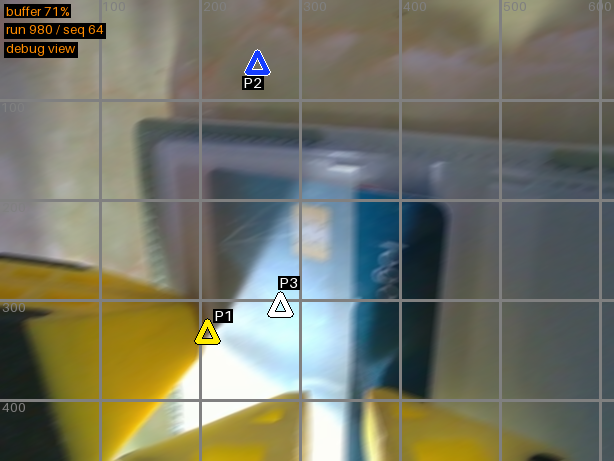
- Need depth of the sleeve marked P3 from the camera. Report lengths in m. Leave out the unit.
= 0.102
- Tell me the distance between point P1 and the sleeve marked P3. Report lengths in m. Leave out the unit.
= 0.030
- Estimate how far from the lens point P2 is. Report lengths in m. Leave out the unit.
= 0.102
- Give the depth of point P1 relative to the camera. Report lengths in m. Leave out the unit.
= 0.122
